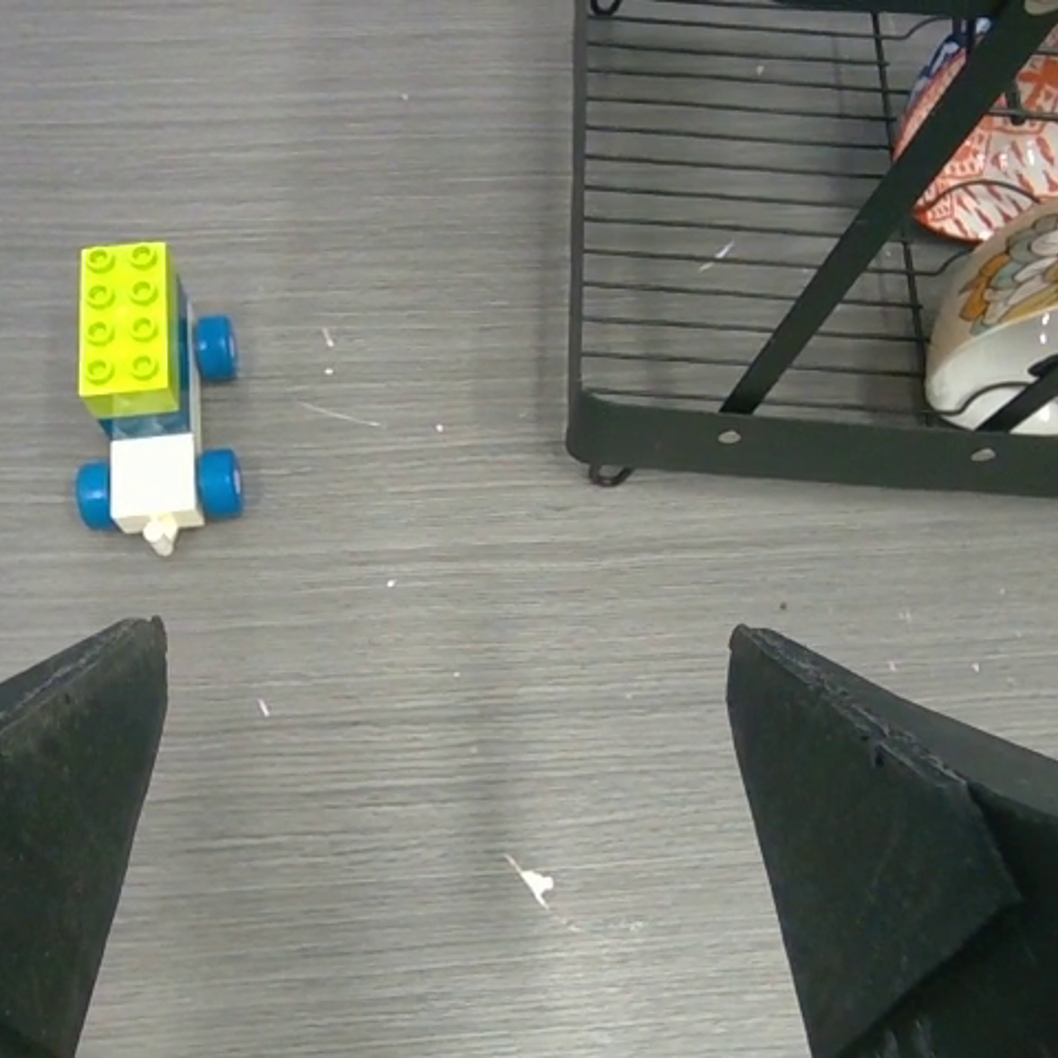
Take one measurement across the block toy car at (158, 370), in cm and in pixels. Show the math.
Physical span ~ 11.7 cm
Opposite edges: (158, 243), (158, 552)
Apparent span = 552 - 243 = 309 px
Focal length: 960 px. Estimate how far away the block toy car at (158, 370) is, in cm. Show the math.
Depth = focal length * physical span / apparent span = 960 * 11.7 / 309 = 36.3 cm
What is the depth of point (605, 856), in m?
0.35
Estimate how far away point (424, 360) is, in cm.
42.3
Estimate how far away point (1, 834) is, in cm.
9.5
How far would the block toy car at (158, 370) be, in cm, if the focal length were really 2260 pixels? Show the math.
Depth = focal length * physical span / apparent span = 2260 * 11.7 / 309 = 85.6 cm
